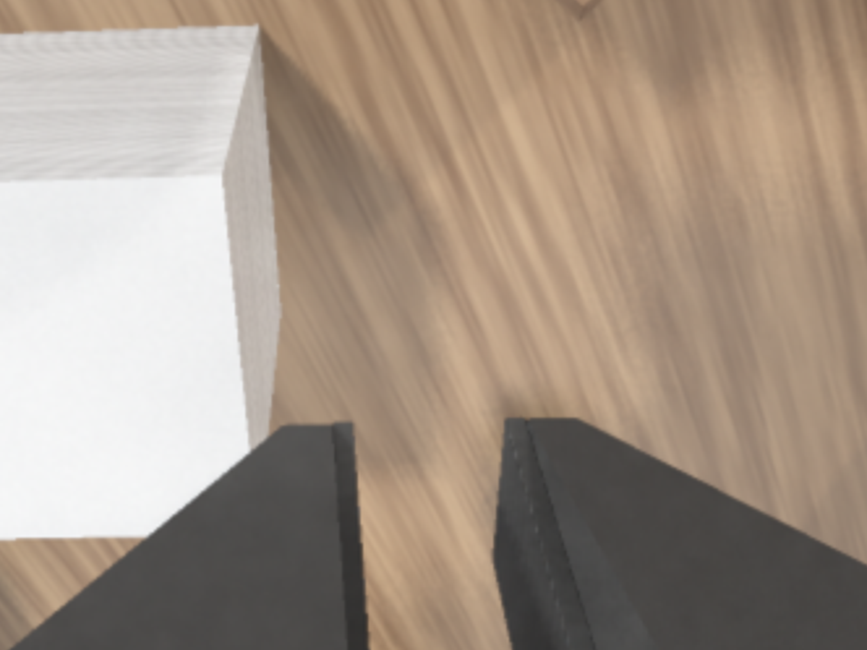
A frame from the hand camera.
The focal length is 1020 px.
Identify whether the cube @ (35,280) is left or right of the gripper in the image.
Left
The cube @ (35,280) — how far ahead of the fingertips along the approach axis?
0.6 cm
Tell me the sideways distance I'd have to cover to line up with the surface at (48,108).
3.5 cm to the left
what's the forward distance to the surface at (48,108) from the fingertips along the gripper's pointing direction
2.2 cm
